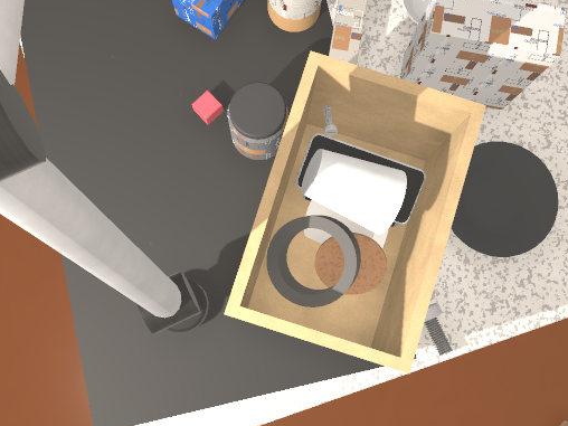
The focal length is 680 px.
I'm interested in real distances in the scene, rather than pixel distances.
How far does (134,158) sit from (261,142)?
20.0 centimetres

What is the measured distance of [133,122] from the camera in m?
0.953

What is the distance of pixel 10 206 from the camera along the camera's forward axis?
36.5cm

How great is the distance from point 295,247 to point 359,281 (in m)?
0.128

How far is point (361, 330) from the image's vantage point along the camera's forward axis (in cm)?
90.9

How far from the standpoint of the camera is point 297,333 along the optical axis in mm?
693

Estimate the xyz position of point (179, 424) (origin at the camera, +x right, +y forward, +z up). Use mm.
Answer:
(-138, 887, -279)

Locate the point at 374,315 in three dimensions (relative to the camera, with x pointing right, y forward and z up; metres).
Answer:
(0.122, 0.913, -0.139)

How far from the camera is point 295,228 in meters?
0.765

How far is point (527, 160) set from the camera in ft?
3.085

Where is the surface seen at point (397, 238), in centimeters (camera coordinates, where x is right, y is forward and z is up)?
(15.6, 93.1, -3.5)

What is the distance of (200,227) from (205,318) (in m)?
0.124

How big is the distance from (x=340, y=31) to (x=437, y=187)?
28.0 centimetres

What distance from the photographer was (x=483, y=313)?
0.920m

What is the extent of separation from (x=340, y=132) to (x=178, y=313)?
0.354 meters

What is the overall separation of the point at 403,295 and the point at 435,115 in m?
0.211

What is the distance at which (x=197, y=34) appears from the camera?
97.6cm

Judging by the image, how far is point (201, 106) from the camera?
36.54 inches
